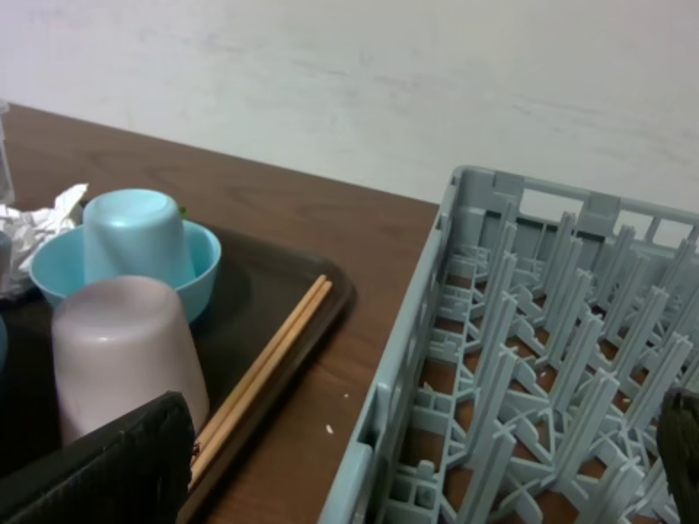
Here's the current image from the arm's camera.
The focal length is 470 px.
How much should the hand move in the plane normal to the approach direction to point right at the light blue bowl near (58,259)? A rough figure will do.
left 25 centimetres, down 6 centimetres

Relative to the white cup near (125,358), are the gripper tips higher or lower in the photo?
lower

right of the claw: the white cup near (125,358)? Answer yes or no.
no

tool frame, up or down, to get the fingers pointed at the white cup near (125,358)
down

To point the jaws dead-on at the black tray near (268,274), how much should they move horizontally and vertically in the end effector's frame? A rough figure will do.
left 13 centimetres, down 11 centimetres

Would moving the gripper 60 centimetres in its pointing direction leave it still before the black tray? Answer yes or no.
no

